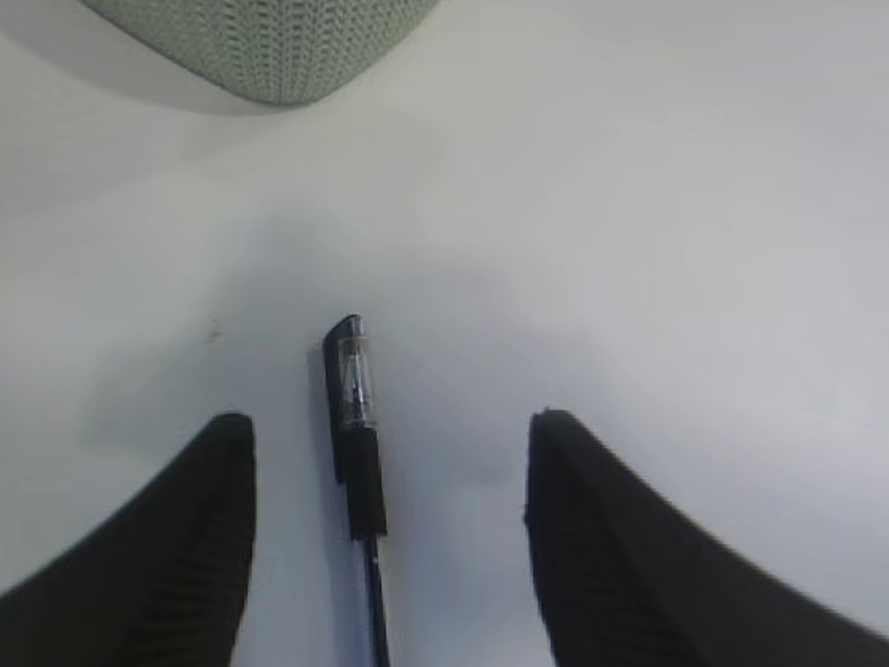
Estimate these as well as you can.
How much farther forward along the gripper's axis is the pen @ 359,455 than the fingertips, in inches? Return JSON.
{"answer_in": 3.6}

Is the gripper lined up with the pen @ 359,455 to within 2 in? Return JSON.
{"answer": false}

